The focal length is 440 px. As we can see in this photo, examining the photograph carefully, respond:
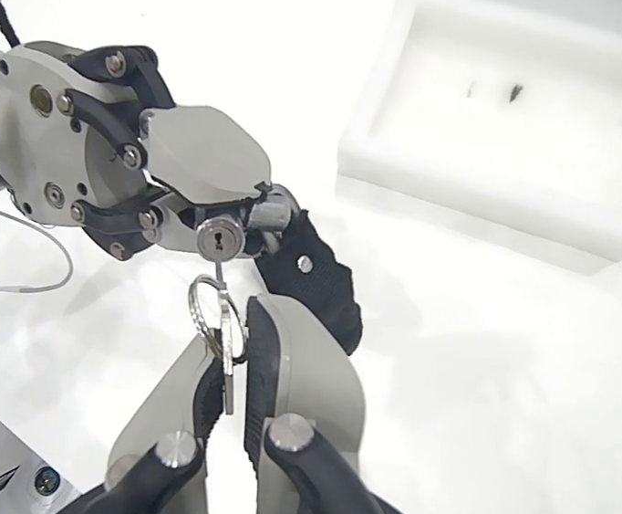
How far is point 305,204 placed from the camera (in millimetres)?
430

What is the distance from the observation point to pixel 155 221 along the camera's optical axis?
183mm

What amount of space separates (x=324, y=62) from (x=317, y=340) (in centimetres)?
41.0

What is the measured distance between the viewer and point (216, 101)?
0.457 meters

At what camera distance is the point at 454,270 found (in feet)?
1.343

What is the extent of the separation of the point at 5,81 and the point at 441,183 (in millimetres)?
324

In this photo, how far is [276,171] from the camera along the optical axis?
440 millimetres

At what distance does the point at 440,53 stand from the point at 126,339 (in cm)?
39.4

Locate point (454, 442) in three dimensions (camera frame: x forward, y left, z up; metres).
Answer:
(0.377, -0.125, -0.160)

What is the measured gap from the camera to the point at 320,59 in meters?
0.459

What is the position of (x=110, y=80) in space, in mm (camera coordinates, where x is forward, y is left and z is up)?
(170, 78, 69)

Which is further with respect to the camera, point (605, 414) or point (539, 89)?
point (539, 89)

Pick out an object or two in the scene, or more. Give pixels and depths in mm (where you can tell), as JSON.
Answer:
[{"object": "keyhole", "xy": [217, 238], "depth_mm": 181}, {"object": "shallow white foam tray", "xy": [502, 137], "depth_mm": 414}, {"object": "silver key", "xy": [227, 349]}]

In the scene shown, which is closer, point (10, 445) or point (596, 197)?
point (596, 197)

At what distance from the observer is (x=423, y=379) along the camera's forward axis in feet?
1.282

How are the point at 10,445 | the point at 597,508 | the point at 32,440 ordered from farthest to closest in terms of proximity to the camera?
the point at 10,445 > the point at 32,440 > the point at 597,508

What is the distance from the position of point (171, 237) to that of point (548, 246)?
1.131 ft

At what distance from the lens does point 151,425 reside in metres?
0.083
